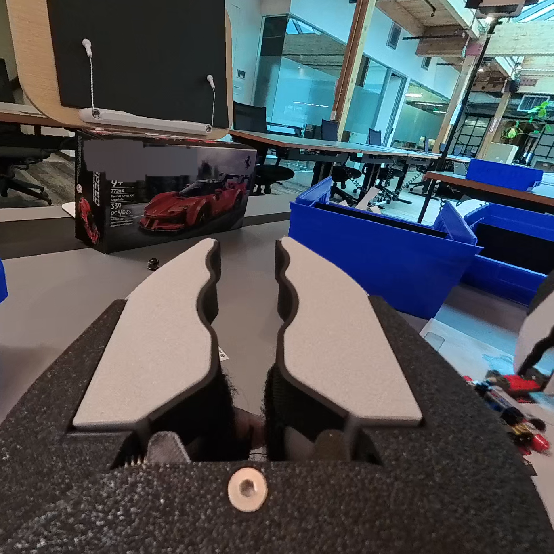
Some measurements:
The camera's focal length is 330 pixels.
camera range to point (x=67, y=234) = 0.431 m.
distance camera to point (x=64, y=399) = 0.065 m.
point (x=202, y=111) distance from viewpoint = 0.544 m.
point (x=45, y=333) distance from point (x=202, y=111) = 0.449 m.
